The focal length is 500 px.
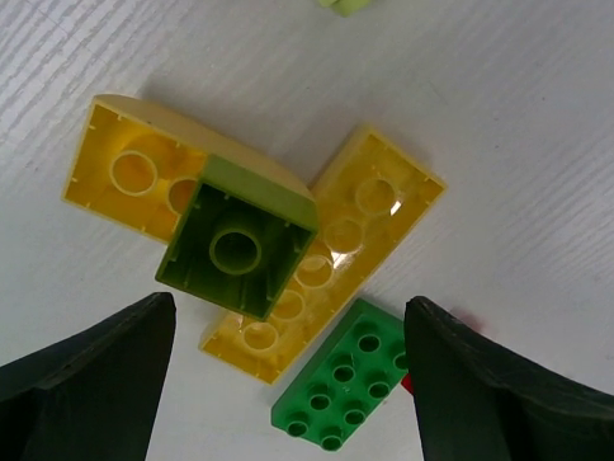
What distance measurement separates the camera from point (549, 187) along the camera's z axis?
166mm

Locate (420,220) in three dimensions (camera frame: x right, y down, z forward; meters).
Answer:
(0.036, -0.003, 0.158)

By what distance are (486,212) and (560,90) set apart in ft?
0.142

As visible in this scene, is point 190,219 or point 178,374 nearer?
point 190,219

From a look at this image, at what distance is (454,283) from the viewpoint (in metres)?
0.180

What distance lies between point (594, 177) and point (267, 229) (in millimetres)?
113

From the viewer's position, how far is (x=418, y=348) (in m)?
0.129

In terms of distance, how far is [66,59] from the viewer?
14.1 centimetres

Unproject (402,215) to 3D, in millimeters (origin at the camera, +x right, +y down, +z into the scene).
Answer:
(31, -5, 159)

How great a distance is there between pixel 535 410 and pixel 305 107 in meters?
0.110

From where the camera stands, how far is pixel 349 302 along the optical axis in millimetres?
182

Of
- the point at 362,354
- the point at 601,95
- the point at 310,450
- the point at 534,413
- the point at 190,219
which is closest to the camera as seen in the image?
the point at 534,413

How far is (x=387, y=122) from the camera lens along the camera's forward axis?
154 millimetres

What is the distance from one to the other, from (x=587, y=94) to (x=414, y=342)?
0.308 feet

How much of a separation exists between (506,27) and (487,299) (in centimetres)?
9.3

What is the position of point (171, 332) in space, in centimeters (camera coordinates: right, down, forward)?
(-4.0, 3.0, 14.7)

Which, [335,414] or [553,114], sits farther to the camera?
[335,414]

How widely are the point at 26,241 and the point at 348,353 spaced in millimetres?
118

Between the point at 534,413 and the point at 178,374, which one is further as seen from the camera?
the point at 178,374

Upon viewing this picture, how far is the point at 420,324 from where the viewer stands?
128 millimetres

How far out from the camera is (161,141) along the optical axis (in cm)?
13.7

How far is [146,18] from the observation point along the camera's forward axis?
138 mm

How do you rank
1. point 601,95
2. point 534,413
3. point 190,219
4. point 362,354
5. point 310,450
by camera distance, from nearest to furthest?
point 534,413 < point 190,219 < point 601,95 < point 362,354 < point 310,450
